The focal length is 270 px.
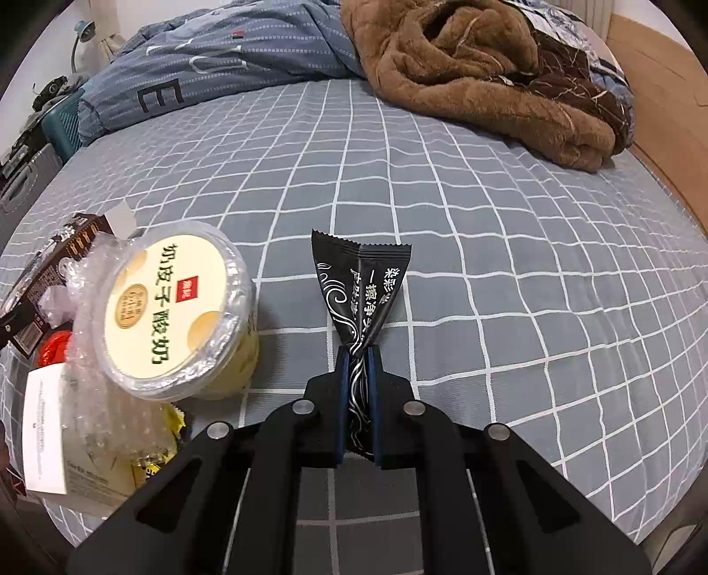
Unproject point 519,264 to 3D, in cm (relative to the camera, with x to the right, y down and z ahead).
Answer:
(13.0, -1.9, 19.7)

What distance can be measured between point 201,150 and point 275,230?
0.261 m

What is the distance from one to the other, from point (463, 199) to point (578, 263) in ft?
0.433

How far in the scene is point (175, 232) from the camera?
115 mm

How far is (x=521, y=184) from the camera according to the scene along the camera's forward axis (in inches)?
10.54

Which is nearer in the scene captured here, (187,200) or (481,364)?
(481,364)

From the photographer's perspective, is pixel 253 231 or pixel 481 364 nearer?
pixel 481 364

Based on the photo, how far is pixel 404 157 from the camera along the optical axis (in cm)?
28.6

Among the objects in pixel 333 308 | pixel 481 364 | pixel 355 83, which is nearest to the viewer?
pixel 333 308

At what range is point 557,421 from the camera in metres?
0.128

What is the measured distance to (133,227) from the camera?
219 mm

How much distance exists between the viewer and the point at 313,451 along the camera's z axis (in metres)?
0.061

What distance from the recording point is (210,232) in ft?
0.382

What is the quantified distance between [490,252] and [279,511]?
0.217 meters

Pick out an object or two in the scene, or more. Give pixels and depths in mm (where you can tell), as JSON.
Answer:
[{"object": "black sachet", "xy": [361, 283], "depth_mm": 135}, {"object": "bubble wrap", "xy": [102, 398]}, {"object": "yogurt cup", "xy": [177, 310], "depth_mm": 94}, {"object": "cookie box", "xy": [49, 274]}, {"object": "yellow wrapper", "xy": [171, 425], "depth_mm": 109}]

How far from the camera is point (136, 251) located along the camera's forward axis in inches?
4.29

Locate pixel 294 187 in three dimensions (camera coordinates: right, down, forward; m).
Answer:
(-0.063, -0.096, 0.244)

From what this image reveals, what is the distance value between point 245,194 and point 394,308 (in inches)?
7.17
